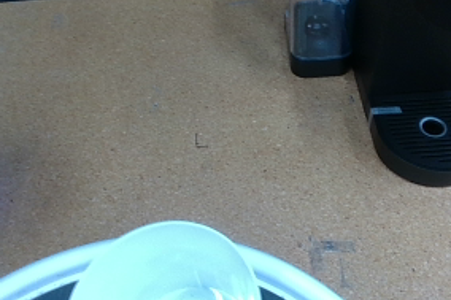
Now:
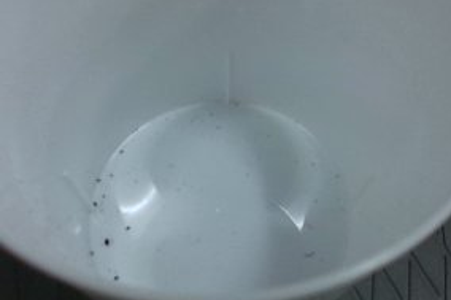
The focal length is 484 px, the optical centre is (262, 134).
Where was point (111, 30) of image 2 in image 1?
[134, 275]
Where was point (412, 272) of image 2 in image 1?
out of view
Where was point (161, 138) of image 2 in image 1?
out of view
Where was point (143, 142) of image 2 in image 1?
out of view
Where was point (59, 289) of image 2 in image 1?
out of view
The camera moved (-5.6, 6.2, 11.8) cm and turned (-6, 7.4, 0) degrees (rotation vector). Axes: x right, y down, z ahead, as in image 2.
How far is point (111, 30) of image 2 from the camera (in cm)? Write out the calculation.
Match in image 1: (134, 275)
Lens distortion: small
Corrected for the turn = (134, 275) rotated by (6, -7.4, 0) degrees = (69, 226)
Parallax in y = 226 - 30 = 196 px
Pixels from centre = 226 - 134 = 92 px
Depth = (focal length × move down - pixels from centre × move ahead) / parallax = (484 × 6.2 - 92 × 11.8) / 196 = (3000.8 - 1085.6) / 196 = 1915.2 / 196 = 9.8 cm
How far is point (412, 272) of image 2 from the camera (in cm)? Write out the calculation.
Match in image 1: out of view, so can't triangulate
Depth by eye ≈ 12.9 cm
